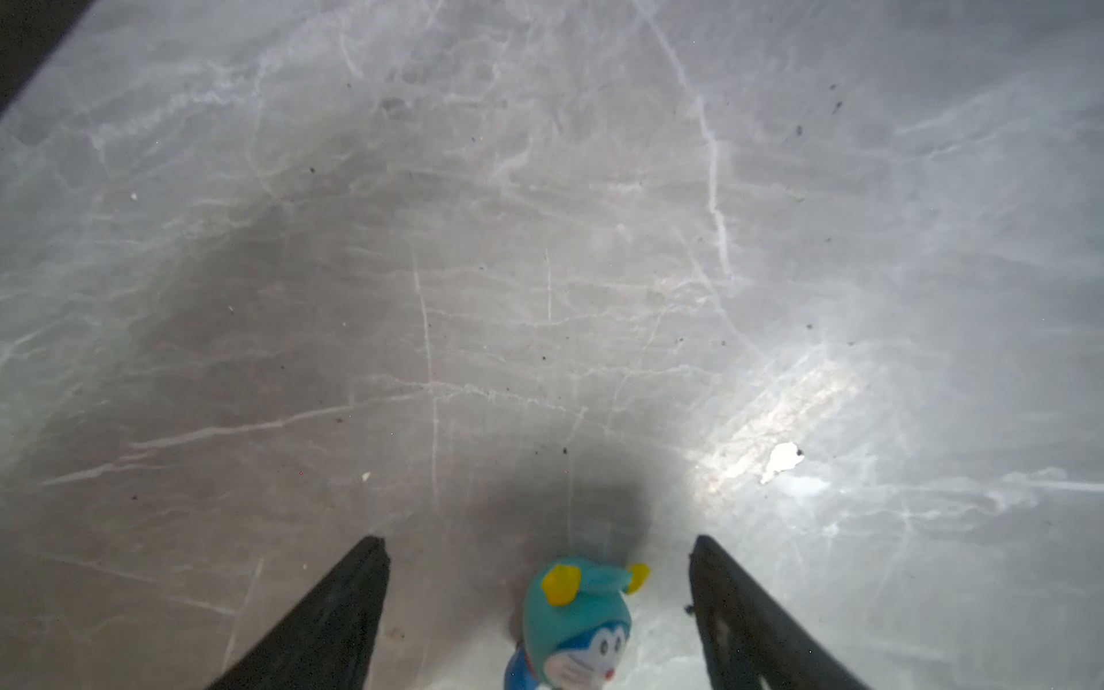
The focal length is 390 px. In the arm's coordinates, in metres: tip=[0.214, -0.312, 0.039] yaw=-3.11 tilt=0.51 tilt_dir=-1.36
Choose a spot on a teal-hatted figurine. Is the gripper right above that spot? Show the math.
Teal-hatted figurine: at (577, 621)
Where the gripper would land: (548, 514)
Gap right in the image ~ 0.010 m
Gap up in the image ~ -0.012 m
Image right, in the arm's axes = (cos(yaw), sin(yaw)) = (cos(-3.11), sin(-3.11)) = (-1.000, -0.032)
Image up, in the arm's axes = (-sin(yaw), cos(yaw)) = (0.032, -1.000)
Move = gap right * image right + gap up * image up = 0.010 * (-1.000, -0.032) + (-0.012) * (0.032, -1.000) = (-0.010, 0.012) m
Goal = tip + move = (0.214, -0.312) + (-0.010, 0.012) = (0.204, -0.300) m
Distance to move = sqrt((-0.010)**2 + 0.012**2) = 0.016 m
Lined up (within 0.02 m)? 0.016 < 0.02, so yes
